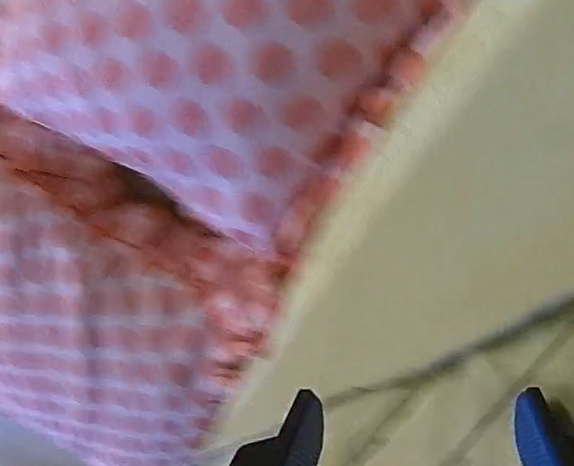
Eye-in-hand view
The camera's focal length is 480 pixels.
In this image, the depth of the spot at (127, 316) is roughly 19 in.
Seen from the camera, the spot at (19, 270) lies at a depth of 19 in.
Depth comparison of the spot at (79, 232) and the spot at (354, 146): the farther is the spot at (79, 232).
